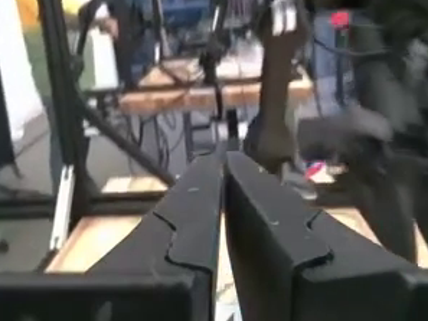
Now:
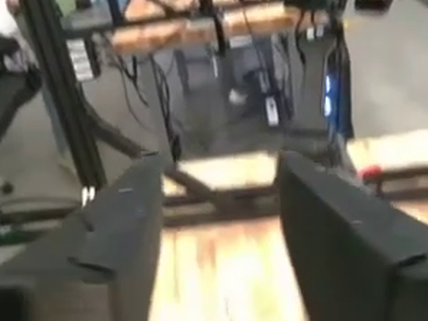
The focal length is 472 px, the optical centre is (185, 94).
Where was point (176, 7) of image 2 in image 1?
[184, 79]
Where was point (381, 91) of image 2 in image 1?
hidden
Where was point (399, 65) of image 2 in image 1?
hidden
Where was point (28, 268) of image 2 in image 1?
on the gripper
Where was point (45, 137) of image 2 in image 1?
hidden
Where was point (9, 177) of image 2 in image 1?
[6, 237]
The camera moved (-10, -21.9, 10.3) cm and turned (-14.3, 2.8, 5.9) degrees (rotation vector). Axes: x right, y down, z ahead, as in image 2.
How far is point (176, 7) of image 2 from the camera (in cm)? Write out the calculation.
In image 1: (184, 79)
Lens distortion: small
Without the rotation = (184, 79) rotated by (14.3, -2.8, -5.9) degrees = (152, -41)
Parallax in y = -41 − 7 = -48 px
Pixels from centre = -41 − 94 = -135 px
Depth = (focal length × move down − pixels from centre × move ahead) ÷ parallax = (472 × (-21.9) − (-135) × 10.3) ÷ (-48) = (-10336.8 − (-1390.5)) ÷ (-48) = -8946.3 ÷ (-48) = 186.4 cm
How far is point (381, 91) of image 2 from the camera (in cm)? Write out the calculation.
In image 1: hidden, so can't triangulate
Depth ≈ 266.1 cm
